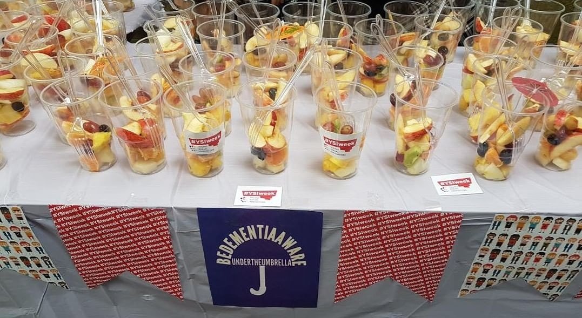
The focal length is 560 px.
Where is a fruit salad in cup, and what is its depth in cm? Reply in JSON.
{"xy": [268, 129], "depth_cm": 83.5}
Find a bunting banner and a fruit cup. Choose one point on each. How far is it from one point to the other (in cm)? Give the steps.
Bunting banner: pixel (119, 243), depth ≈ 87.9 cm
Fruit cup: pixel (344, 127), depth ≈ 81.4 cm
Offset in the image plane ≈ 39.1 cm
Depth offset = 87.9 - 81.4 = 6.5 cm
Straight-line distance = sqrt(offset in the image plane^2 + depth offset^2) = sqrt(39.1^2 + 6.5^2) = 39.6 cm
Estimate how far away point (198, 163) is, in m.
0.849
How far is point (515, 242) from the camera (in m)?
0.862
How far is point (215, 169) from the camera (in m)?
0.867
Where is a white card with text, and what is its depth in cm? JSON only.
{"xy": [456, 184], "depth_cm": 85.0}
